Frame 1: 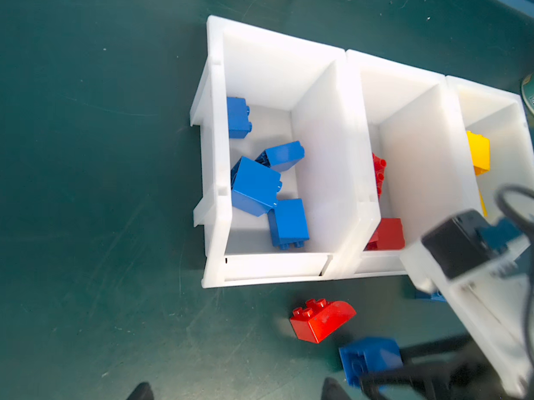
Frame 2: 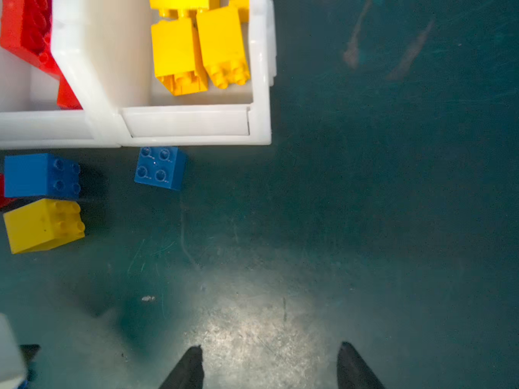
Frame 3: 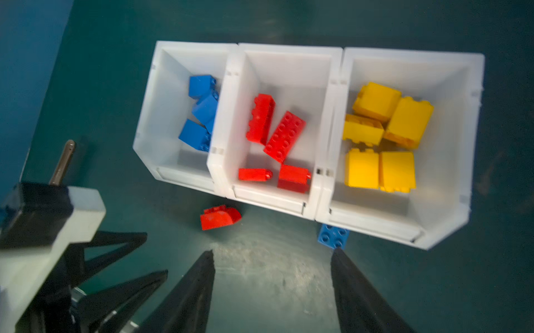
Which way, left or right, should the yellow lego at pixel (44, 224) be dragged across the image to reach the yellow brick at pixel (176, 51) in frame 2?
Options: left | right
right
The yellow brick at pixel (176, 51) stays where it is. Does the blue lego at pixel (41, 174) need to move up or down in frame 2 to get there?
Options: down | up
up
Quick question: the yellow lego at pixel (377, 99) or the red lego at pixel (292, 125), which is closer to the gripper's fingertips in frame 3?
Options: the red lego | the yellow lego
the red lego
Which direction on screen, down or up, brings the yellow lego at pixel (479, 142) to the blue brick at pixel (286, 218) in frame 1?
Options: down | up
down
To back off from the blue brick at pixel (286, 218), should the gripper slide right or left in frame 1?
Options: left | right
left
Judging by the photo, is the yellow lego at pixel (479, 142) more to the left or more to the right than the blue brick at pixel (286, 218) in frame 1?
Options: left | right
right
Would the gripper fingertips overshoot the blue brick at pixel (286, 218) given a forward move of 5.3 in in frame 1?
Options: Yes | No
No
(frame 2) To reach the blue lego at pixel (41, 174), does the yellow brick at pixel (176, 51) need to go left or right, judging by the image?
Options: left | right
left
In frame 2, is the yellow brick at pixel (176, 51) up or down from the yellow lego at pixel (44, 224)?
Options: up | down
up
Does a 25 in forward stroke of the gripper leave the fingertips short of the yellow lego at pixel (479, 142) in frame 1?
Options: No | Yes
No
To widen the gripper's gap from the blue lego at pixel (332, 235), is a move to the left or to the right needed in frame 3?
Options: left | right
left
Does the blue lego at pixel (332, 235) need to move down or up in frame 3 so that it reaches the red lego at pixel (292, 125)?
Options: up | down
up
